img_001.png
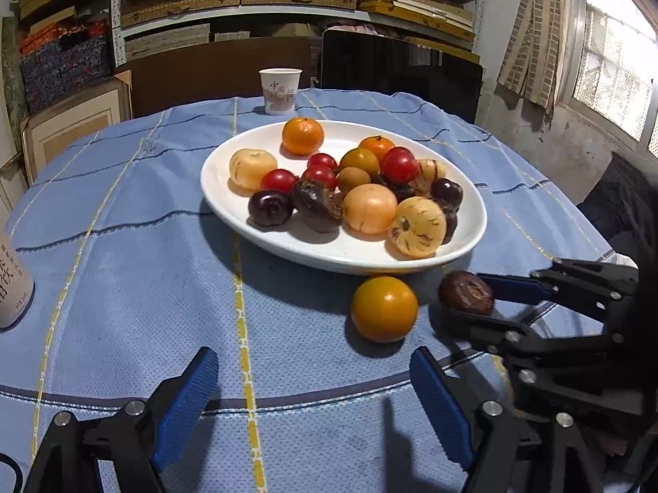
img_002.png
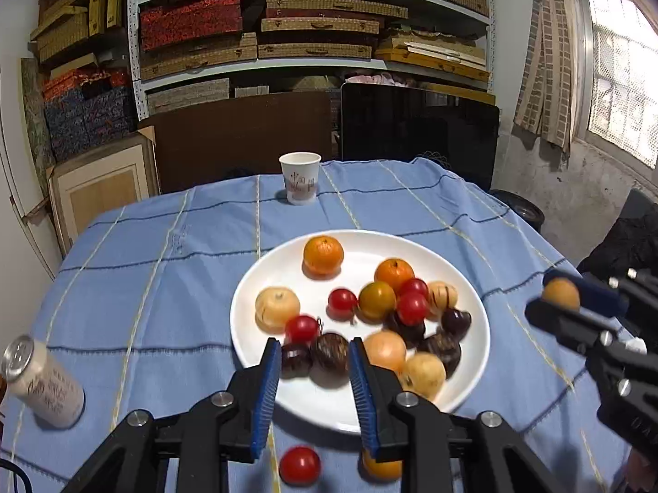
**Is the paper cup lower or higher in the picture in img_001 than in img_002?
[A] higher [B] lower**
A

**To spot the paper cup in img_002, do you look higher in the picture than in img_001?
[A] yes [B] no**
B

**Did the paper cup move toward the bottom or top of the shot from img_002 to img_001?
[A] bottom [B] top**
B

